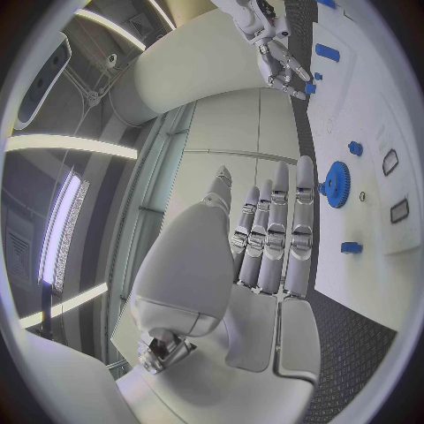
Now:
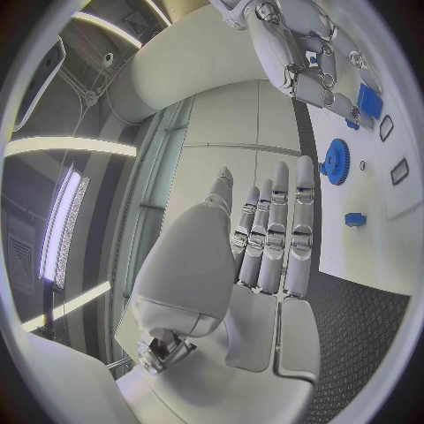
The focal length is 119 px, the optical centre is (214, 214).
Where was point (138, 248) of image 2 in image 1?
[136, 251]
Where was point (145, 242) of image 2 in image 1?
[143, 245]
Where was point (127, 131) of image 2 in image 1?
[128, 133]
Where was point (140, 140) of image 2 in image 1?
[141, 143]
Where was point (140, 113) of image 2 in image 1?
[141, 116]
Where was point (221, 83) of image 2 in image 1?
[223, 90]
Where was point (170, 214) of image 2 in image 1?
[169, 216]
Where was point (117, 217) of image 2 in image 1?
[116, 219]
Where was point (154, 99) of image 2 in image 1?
[156, 102]
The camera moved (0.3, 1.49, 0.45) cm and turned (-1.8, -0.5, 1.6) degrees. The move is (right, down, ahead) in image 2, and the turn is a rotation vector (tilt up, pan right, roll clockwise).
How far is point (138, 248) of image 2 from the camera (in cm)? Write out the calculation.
Same point in image 1: (136, 251)
Lens distortion: too large to triangulate
Depth by eye ≈ 181.3 cm
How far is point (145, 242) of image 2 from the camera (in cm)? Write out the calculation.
Same point in image 1: (143, 245)
Lens distortion: too large to triangulate
Depth by eye ≈ 178.2 cm
